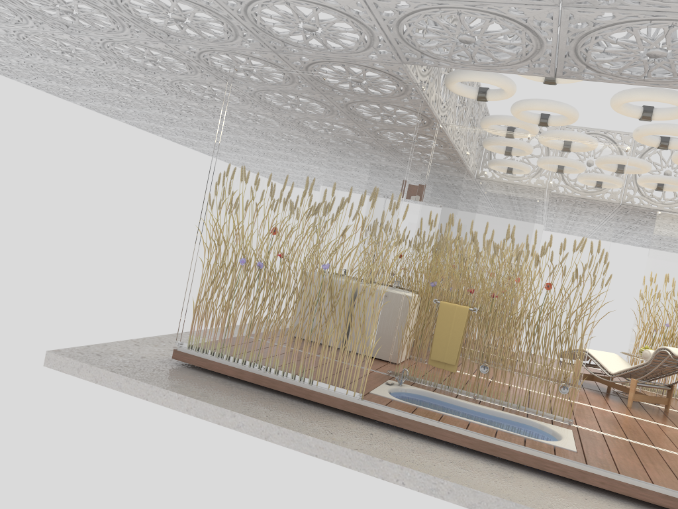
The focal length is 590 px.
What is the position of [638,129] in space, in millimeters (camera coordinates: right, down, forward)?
(3229, -1345, 6328)

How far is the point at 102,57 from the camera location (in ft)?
22.6

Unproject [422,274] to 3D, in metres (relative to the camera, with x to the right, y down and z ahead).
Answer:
(0.84, 0.20, 5.90)

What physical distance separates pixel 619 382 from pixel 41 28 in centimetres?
765

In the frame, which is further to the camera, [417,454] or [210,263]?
[210,263]

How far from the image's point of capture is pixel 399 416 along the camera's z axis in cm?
467

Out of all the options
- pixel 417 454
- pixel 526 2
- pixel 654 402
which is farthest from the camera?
pixel 654 402

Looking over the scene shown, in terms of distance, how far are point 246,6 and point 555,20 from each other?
2187 mm

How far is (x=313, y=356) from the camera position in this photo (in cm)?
491

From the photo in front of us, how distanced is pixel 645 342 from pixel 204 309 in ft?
21.7

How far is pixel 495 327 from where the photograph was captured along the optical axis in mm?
5651

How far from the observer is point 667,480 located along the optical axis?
4263 millimetres

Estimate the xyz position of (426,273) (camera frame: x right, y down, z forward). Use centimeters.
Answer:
(87, 19, 589)

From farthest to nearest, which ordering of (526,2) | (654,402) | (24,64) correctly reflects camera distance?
(24,64) → (654,402) → (526,2)

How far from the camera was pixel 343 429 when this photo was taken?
449 centimetres

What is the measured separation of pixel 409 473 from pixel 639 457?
2.13m

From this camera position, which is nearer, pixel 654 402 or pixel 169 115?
pixel 654 402

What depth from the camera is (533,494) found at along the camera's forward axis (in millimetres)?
3907

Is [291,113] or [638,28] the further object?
[291,113]

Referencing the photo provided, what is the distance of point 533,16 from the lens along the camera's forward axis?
140 inches

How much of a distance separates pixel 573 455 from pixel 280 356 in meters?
2.42

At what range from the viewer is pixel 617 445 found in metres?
5.02

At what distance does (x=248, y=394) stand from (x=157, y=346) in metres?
1.53
